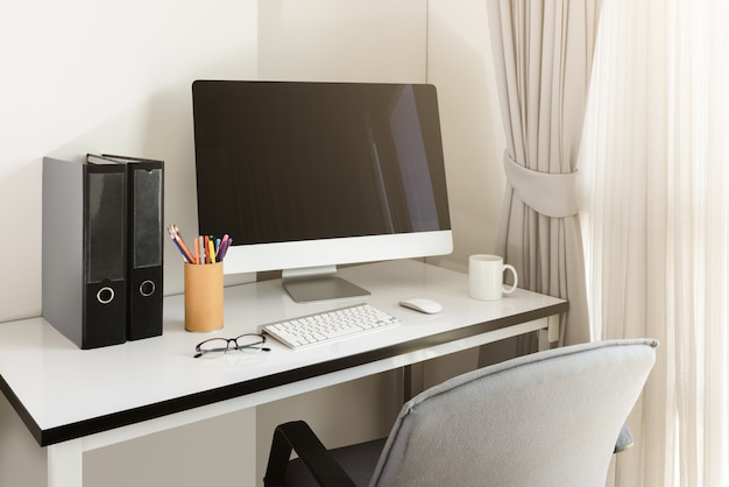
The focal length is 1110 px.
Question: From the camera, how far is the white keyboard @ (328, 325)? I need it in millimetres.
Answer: ~2127 mm

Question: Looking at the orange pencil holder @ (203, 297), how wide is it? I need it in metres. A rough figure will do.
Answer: ~0.07 m

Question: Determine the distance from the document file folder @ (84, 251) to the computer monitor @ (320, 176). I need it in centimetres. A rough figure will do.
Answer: ~57 cm

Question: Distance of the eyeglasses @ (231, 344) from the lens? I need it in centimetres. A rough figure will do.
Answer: ~204 cm

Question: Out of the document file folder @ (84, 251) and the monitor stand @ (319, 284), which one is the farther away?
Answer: the monitor stand

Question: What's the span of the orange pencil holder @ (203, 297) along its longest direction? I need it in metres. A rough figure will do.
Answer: ~0.13 m

